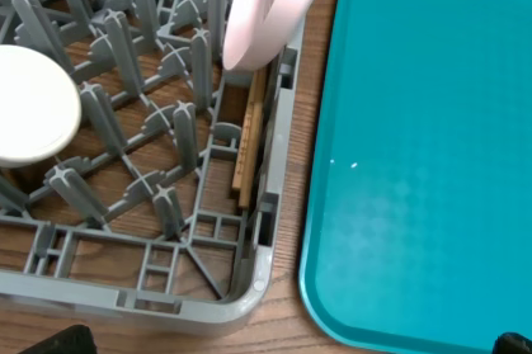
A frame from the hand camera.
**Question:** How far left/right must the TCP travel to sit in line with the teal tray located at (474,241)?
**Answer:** 6.0 inches right, more or less.

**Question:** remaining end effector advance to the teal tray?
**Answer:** Around 9.0 inches to go.

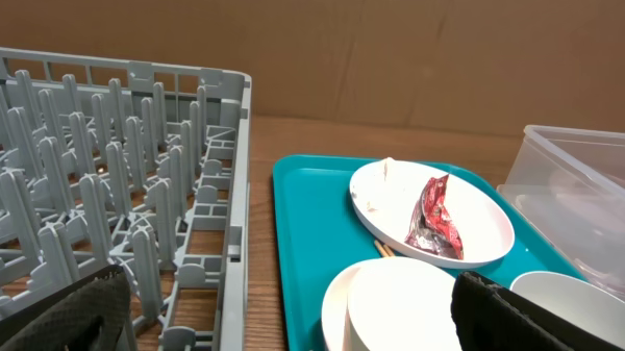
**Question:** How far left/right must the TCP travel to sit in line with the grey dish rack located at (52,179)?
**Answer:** 8.4 inches left, more or less.

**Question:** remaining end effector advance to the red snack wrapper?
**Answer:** Around 8.3 inches to go.

